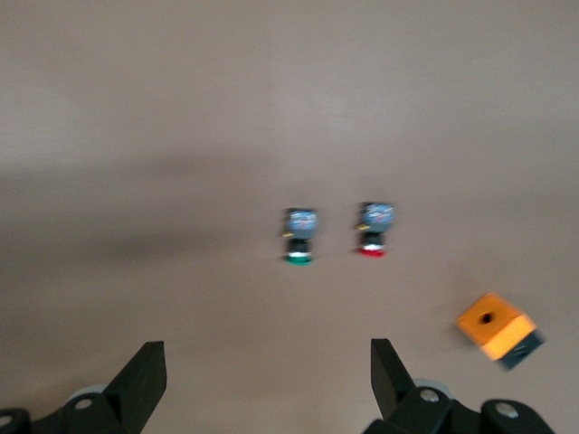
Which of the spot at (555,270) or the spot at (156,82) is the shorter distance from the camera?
The spot at (156,82)
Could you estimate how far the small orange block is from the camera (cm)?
51.0 cm
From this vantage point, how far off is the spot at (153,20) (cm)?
43.2 cm
